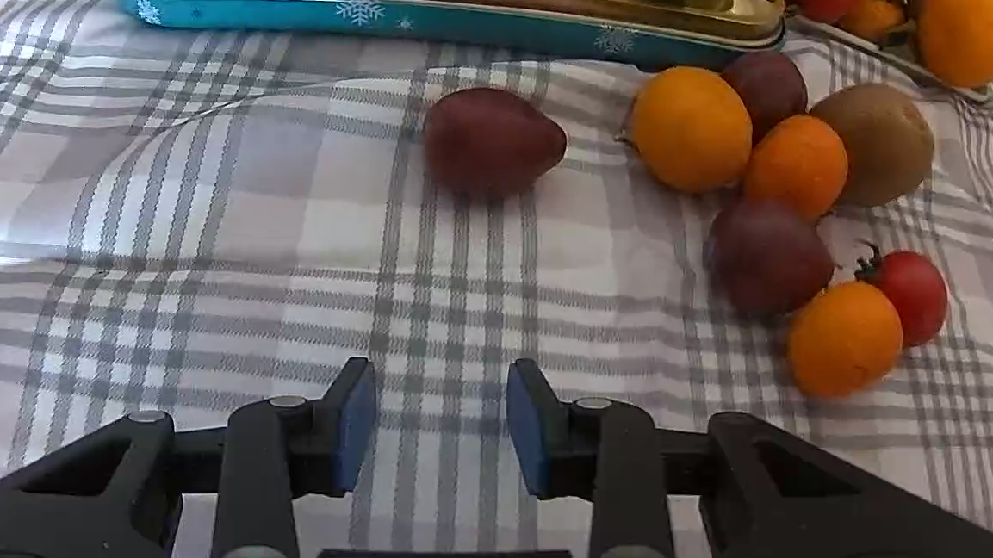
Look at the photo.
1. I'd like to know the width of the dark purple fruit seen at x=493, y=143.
about 4.5 centimetres
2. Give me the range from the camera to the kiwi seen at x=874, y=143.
about 19.8 centimetres
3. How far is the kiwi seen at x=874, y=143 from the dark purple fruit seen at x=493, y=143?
about 14.4 centimetres
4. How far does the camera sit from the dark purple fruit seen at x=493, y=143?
about 19.1 centimetres
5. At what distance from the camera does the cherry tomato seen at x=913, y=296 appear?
about 17.9 centimetres
